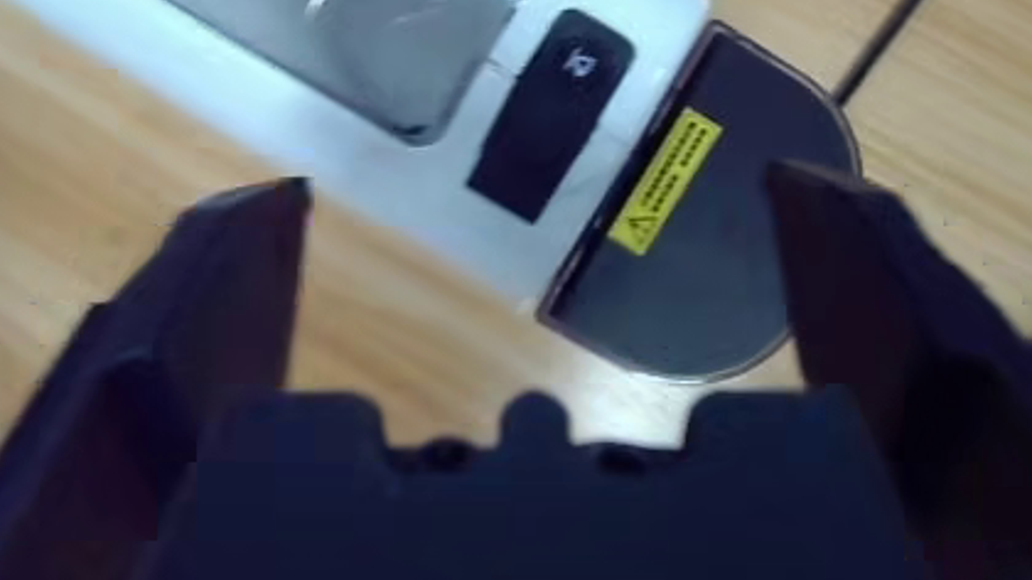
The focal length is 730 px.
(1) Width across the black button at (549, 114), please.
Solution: 0.02 metres
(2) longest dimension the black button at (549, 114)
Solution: 0.05 metres
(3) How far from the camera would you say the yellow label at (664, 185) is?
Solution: 0.22 metres
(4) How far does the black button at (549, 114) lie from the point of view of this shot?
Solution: 0.17 metres
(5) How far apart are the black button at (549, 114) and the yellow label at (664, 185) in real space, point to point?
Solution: 0.07 metres
